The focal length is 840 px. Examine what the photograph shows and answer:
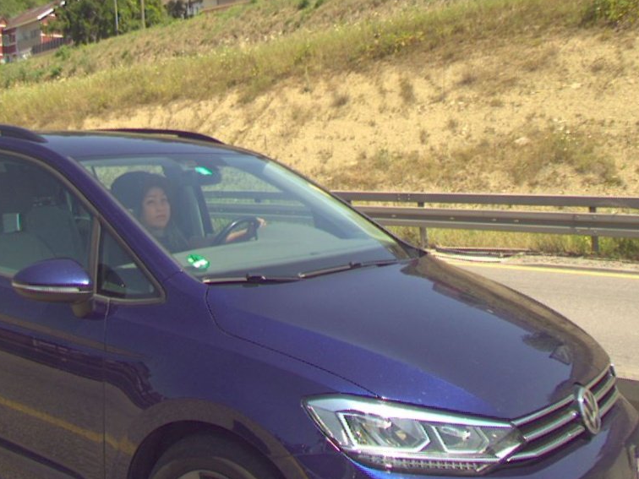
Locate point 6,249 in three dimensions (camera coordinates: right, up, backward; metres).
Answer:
(-2.19, -0.07, -5.67)

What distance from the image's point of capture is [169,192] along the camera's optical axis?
459cm

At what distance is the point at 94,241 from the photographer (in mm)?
4654

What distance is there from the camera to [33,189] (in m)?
4.67

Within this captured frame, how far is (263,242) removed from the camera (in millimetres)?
4325

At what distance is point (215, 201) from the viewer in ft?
14.8

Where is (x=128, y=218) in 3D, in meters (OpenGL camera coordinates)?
(-1.05, 0.11, -4.50)

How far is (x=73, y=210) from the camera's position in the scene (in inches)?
195

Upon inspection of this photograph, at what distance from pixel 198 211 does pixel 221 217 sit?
0.19 m

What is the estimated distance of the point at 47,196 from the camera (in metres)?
4.71

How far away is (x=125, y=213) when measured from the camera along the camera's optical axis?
175 inches

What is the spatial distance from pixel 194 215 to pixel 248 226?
0.29m

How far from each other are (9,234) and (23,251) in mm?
1115

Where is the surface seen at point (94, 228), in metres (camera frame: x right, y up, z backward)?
(-1.29, 0.06, -4.67)

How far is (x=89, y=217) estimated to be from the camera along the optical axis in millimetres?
5139
